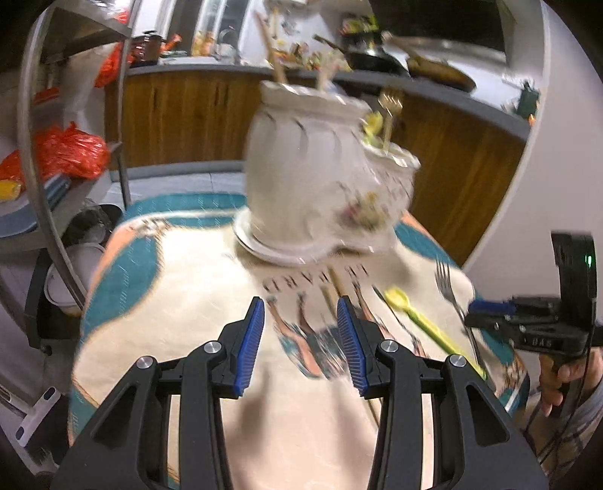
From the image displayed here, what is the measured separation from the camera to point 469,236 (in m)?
0.444

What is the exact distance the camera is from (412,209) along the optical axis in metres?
0.603

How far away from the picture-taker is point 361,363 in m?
0.069

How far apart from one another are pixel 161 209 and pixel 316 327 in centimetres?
20.3

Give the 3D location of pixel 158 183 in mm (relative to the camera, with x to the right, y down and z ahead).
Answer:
(-929, -423, 1293)

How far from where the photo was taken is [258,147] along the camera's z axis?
15.2cm

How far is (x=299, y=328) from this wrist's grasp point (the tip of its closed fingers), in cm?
4.6

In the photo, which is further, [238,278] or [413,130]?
[413,130]

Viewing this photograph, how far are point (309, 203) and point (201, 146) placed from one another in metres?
1.516

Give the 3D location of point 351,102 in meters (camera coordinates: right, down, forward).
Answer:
(0.034, -0.094, 0.127)

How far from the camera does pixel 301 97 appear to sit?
0.404 ft

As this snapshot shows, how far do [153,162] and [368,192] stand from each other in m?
1.599

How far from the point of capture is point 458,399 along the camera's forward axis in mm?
44

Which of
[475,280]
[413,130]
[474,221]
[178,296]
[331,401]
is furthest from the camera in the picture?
[413,130]

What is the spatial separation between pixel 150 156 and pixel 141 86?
0.503 m

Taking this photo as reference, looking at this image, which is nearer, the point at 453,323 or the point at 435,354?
the point at 435,354

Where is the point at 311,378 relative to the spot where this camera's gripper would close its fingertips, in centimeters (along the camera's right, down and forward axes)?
(0.9, 5.2, 0.6)

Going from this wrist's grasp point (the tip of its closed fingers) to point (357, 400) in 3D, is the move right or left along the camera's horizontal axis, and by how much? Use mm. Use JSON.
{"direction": "right", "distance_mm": 39}

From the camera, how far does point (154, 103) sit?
1.027 metres

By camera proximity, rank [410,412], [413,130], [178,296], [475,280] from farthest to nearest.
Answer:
[413,130] > [475,280] > [178,296] > [410,412]

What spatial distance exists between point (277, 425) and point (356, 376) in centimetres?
7.7

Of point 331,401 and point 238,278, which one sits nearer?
point 331,401

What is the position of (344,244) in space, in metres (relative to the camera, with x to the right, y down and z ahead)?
(0.046, -0.003, 0.230)

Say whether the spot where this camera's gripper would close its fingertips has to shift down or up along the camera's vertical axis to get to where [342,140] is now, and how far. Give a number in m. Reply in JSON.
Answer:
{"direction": "up", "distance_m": 0.107}

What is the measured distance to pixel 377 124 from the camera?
226 millimetres

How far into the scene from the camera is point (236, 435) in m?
0.096

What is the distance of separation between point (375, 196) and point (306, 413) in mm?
177
